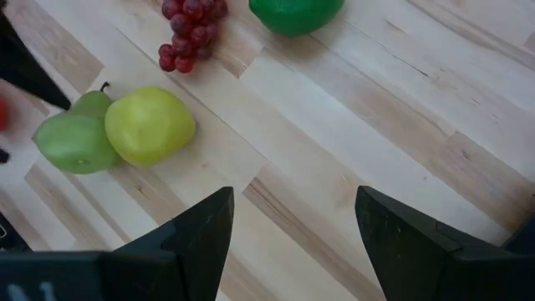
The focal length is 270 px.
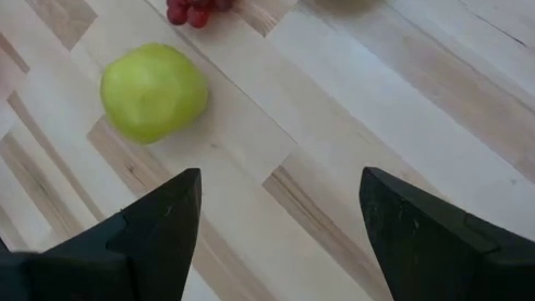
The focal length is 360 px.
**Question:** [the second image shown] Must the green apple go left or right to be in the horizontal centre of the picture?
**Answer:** right

